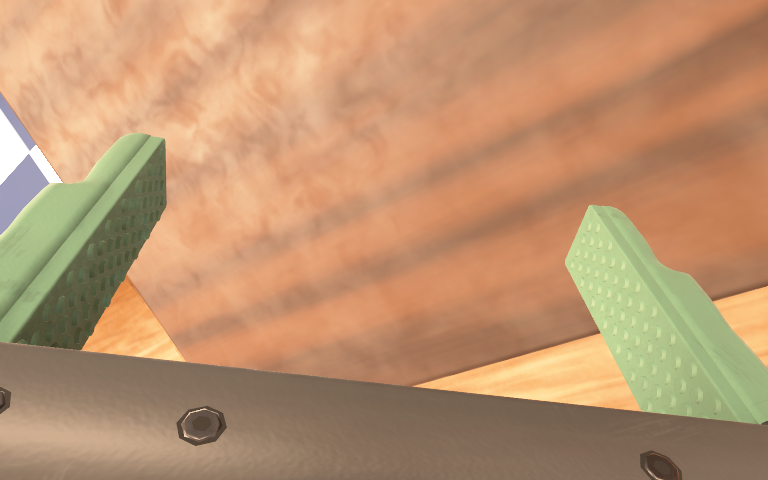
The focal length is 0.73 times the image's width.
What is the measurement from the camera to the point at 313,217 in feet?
1.36

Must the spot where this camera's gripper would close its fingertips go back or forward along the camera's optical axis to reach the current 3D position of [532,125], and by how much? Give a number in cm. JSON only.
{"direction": "forward", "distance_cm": 17.1}

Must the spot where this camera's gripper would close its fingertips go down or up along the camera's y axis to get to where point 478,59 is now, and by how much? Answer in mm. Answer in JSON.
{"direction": "up", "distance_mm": 93}

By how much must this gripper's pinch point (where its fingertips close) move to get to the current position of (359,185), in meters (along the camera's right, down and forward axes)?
(-0.016, -0.028, 0.236)

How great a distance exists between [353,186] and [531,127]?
0.417ft

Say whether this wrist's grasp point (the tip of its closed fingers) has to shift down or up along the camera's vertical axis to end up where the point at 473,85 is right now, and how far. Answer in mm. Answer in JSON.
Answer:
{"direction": "up", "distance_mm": 80}

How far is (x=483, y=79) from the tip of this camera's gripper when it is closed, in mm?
200

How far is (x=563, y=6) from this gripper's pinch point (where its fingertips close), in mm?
202

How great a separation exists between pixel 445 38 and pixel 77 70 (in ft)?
1.02

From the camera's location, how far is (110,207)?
110 mm

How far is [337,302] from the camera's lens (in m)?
0.44

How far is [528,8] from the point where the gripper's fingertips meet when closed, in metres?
0.20

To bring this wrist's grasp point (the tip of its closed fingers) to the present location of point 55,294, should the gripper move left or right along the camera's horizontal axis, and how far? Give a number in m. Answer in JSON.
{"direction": "left", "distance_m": 0.051}

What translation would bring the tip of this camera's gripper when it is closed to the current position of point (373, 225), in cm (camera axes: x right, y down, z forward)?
(-0.6, -0.1, 24.4)

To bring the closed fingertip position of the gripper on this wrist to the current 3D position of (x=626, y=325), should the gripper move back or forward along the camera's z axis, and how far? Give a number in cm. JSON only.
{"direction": "back", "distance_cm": 2.4}

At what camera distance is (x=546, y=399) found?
1.33m

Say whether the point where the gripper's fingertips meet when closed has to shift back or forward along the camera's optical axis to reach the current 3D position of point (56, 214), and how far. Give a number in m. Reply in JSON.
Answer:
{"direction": "back", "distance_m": 0.049}

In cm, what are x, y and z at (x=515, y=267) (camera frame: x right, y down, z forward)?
(8.4, 1.8, 36.3)

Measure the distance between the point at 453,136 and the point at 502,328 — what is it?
5.29 inches

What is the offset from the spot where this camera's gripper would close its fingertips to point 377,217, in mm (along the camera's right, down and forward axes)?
(-4, -6, 240)
